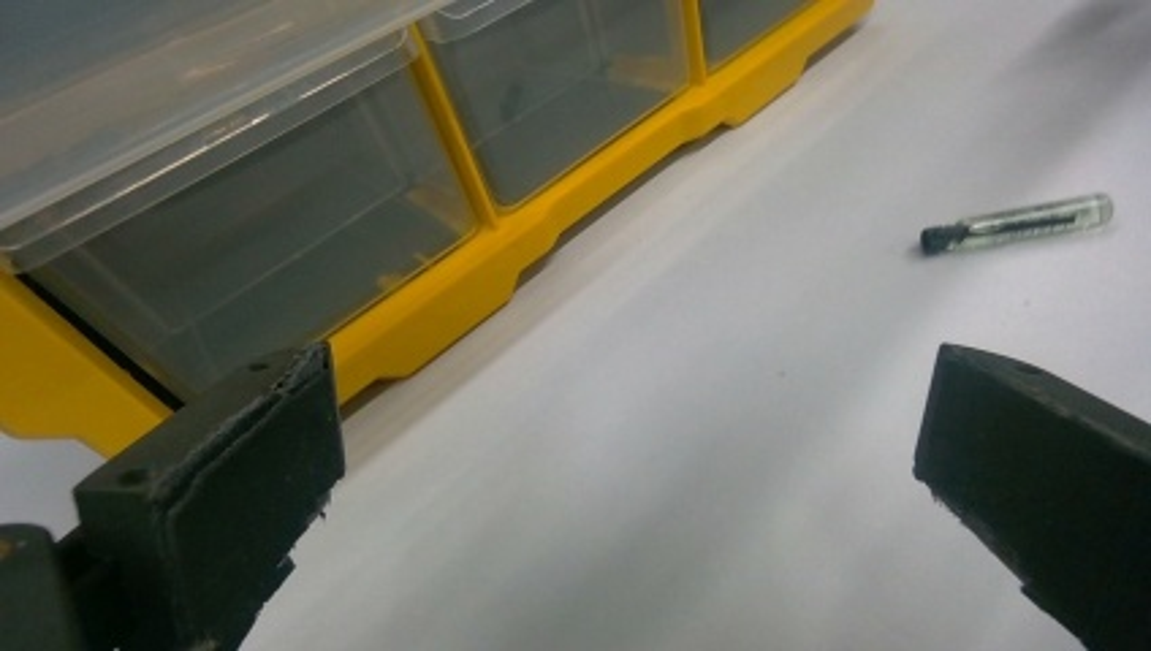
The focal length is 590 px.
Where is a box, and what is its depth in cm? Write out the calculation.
Location: (270, 234)
Endpoints: (82, 323), (438, 143)
Size in the image = √((438 − 82)² + (323 − 143)²) = 399 px
Actual size ≈ 11.3 cm
Distance from the camera = focal length × actual size ÷ size in the image = 590 × 11.3 ÷ 399 = 16.7 cm
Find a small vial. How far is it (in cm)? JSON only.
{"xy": [1081, 212], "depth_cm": 18.1}
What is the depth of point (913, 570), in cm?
13.1
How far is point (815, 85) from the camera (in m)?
0.293
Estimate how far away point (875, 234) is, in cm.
20.8
